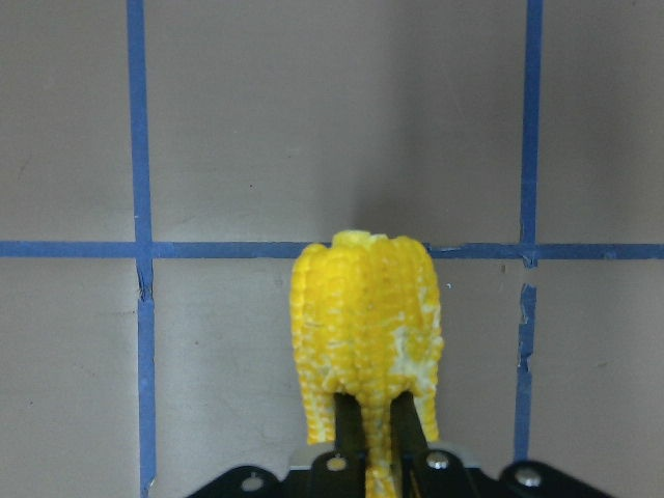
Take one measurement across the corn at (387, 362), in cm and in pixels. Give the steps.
Actual size ≈ 4.9 cm
Edge pixels: (296, 369), (438, 359)
Size in the image = √((438 − 296)² + (369 − 359)²) = 142 px
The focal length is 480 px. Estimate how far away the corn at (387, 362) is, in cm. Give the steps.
Depth = focal length × actual size / size in the image = 480 × 4.9 / 142 = 16.6 cm
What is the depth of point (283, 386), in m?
0.306
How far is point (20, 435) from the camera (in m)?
0.302
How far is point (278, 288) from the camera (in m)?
0.301
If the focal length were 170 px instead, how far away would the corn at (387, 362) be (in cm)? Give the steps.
Depth = focal length × actual size / size in the image = 170 × 4.9 / 142 = 5.9 cm
